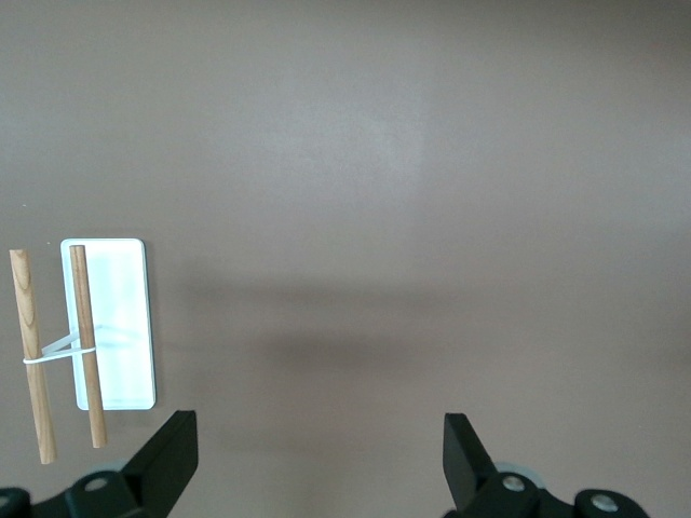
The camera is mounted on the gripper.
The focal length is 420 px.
Please report the distance between the lens and the spot at pixel (85, 172). Use mm. Just the number. Answer: 537
What's the camera depth reading for the spot at pixel (383, 266)? Use mm. Just the number. Answer: 566
Distance of the spot at pixel (597, 352) from the lens? Use mm. Just the number. Answer: 593
Could you estimate how far the spot at pixel (137, 323) is from the camera? Use mm. Just the number. Answer: 563
